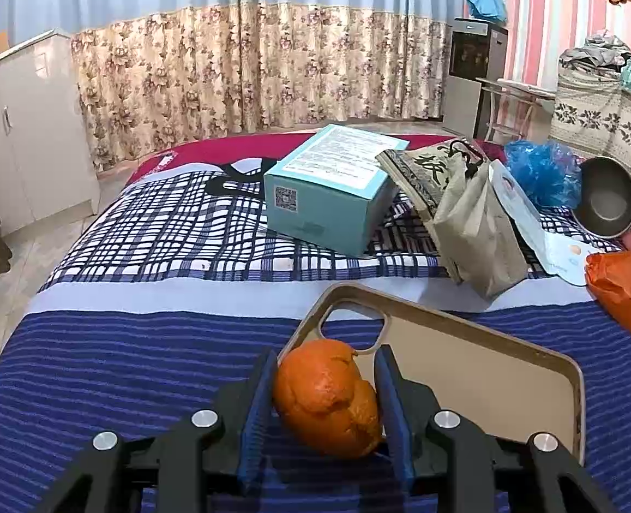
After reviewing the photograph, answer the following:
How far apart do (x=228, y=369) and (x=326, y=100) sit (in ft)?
8.127

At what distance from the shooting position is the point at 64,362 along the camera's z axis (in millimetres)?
135

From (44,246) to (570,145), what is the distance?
287.4cm

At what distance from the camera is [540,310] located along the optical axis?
0.175 meters

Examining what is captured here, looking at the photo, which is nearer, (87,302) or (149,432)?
(149,432)

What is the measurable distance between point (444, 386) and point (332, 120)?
2.528 m

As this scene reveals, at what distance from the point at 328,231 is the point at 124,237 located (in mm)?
148

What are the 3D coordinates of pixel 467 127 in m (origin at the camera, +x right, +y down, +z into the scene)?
(1.220, -1.064, 2.405)

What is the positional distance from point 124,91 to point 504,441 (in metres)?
2.216

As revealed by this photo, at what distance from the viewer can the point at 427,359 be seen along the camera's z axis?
0.488 ft

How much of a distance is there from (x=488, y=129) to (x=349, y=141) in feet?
8.627

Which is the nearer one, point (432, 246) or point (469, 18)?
point (432, 246)

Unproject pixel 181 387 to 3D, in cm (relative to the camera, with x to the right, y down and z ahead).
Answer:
(-6.0, 5.7, 13.3)

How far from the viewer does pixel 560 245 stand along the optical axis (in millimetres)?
220

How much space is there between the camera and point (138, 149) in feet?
6.066

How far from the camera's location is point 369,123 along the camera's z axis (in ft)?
8.321

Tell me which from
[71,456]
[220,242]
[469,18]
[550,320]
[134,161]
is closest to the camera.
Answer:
[71,456]

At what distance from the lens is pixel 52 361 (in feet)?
0.441

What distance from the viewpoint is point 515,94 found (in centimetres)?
194.6

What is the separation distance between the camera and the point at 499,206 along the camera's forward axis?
19.6 centimetres

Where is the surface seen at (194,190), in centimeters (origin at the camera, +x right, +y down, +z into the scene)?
(-10.4, -5.7, 27.4)

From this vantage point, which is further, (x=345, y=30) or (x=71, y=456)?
(x=345, y=30)

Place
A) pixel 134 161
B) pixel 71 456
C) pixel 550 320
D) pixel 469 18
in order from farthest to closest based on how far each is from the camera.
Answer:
pixel 469 18 > pixel 134 161 > pixel 550 320 > pixel 71 456
